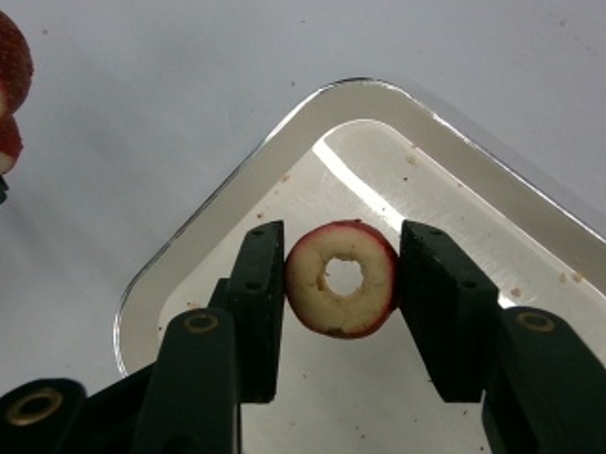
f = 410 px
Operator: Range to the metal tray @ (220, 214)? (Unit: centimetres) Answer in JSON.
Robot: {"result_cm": 16.6}
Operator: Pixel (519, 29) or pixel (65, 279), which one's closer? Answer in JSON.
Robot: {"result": "pixel (519, 29)"}
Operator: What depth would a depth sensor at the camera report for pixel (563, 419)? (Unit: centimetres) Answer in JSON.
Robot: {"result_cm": 4.7}
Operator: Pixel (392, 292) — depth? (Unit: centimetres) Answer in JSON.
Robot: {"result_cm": 8.3}
